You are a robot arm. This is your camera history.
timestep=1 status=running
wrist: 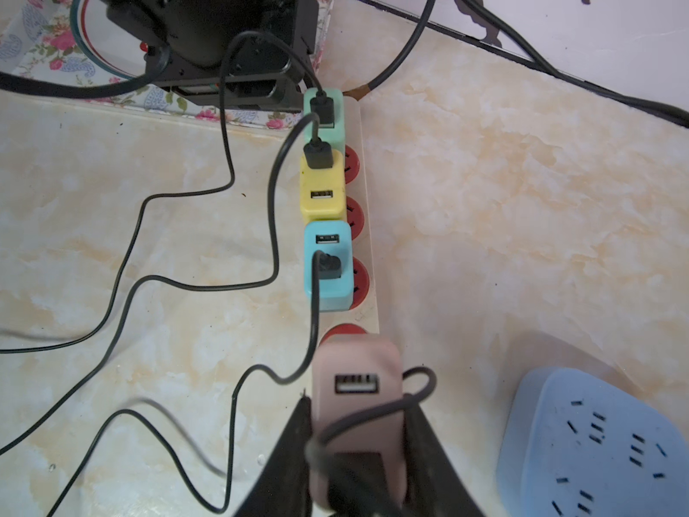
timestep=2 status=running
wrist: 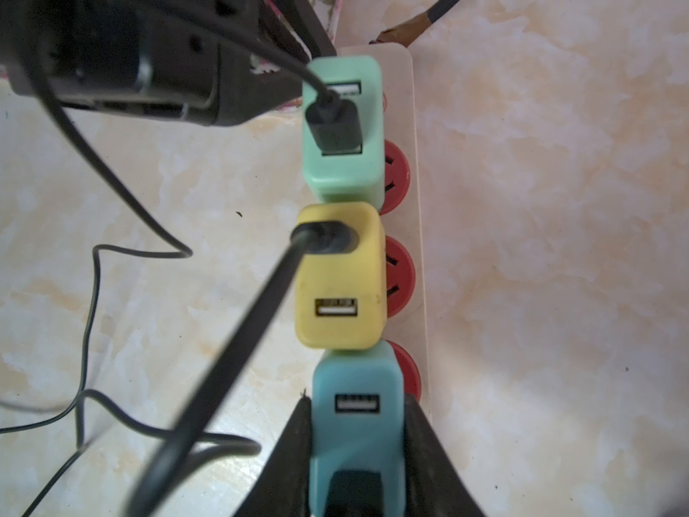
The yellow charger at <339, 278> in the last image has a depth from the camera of 8.5cm.
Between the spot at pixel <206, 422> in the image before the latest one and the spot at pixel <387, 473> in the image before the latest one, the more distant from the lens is the spot at pixel <206, 422> in the image before the latest one.
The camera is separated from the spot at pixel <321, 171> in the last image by 9.0cm.
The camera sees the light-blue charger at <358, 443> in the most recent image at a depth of 8.1cm.
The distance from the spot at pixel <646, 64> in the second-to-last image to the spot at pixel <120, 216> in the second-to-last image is 55.3cm.
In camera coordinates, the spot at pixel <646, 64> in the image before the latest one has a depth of 30.3cm.
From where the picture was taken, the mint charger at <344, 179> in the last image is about 8.9cm away.
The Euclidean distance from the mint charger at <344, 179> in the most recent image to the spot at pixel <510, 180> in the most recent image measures 12.2cm.
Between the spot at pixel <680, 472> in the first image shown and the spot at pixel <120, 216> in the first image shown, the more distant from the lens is the spot at pixel <120, 216> in the first image shown.
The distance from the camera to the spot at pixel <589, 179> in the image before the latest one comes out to 27.1cm.
